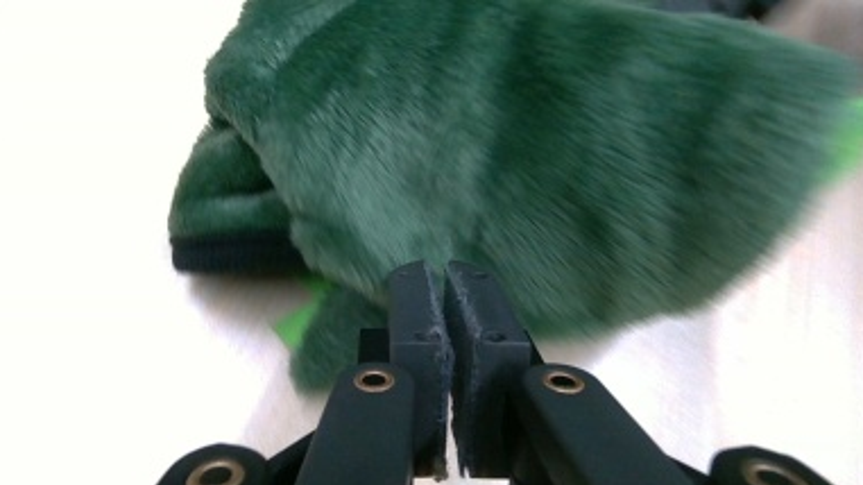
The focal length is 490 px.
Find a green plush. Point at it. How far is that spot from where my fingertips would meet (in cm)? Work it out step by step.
Where the fingertips would meet: pixel (436, 304), depth ~ 11.4 cm
Green plush: pixel (571, 143), depth ~ 11.0 cm
Ahead = object depth - fingertip depth = 11.0 - 11.4 = -0.4 cm
Right of the fingertips ~ 3.0 cm
Down from the fingertips ~ -3.6 cm
Straight-line distance = sqrt(ahead**2 + right**2 + down**2) = sqrt((-0.4)**2 + 3.0**2 + (-3.6)**2) = 4.7 cm
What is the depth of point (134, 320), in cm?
13.9
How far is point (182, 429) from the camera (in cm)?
12.8
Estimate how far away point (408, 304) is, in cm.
8.6
